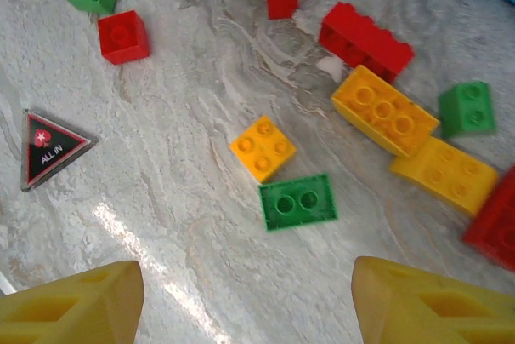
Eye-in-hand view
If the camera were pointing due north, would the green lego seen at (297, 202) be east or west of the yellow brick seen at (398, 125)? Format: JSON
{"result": "west"}
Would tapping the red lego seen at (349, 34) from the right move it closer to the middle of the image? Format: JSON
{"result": "yes"}
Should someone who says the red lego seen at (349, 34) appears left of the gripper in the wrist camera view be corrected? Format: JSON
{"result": "yes"}
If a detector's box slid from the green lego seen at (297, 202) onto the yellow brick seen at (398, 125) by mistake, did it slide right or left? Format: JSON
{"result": "right"}
